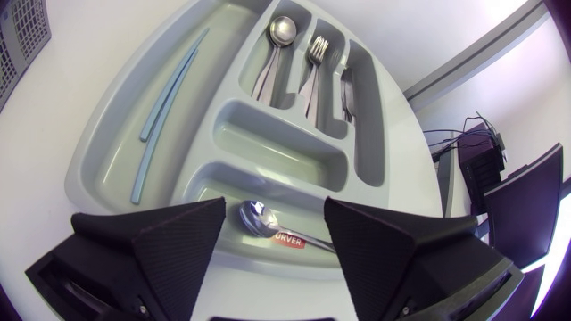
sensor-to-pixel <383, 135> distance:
23.2 cm
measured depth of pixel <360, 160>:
24.9 cm
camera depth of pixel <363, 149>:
25.2 cm
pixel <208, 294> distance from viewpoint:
12.4 cm
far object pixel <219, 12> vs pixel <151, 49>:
pixel <219, 12>
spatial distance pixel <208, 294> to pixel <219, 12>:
35.3 cm
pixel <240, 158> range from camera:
13.9 cm
